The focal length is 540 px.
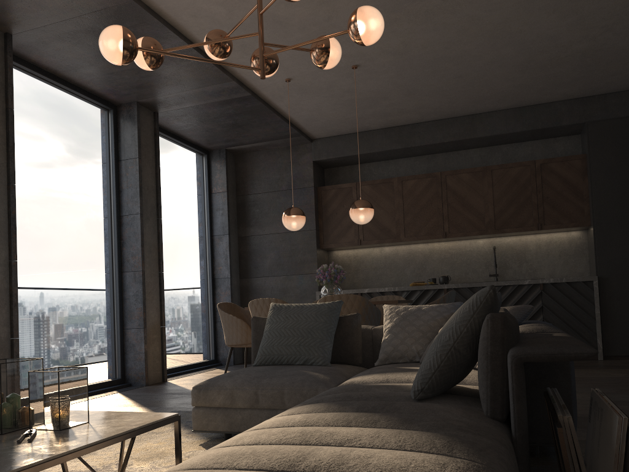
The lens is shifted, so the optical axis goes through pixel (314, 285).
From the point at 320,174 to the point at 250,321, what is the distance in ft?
9.48

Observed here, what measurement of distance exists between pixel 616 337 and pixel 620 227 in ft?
4.10

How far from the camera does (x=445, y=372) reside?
77.6 inches

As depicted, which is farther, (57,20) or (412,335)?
(57,20)

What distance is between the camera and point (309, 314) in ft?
11.4

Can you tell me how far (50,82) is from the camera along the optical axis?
5042 mm

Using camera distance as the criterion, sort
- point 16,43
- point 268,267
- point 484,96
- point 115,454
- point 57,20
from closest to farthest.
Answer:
point 115,454
point 57,20
point 16,43
point 484,96
point 268,267

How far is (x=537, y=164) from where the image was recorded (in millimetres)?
6619

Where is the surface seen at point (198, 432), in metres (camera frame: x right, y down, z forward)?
(-0.70, 0.88, 3.26)

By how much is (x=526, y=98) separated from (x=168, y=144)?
4327mm

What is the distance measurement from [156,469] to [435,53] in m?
4.38

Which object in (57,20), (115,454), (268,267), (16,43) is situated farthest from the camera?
(268,267)

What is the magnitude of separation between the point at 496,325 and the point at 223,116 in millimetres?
5263

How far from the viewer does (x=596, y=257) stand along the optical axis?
20.5 ft

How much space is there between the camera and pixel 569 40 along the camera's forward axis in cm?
493

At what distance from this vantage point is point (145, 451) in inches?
112

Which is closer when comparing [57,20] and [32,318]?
[57,20]

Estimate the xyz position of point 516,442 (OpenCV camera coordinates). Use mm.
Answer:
(617, 480, 1659)

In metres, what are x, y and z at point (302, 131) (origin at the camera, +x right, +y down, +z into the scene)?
(-0.16, -2.02, 7.14)

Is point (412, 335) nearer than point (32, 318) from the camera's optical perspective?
Yes

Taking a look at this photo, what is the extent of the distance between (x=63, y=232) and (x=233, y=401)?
10.1 ft

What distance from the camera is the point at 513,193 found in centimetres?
671

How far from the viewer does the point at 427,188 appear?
707 cm
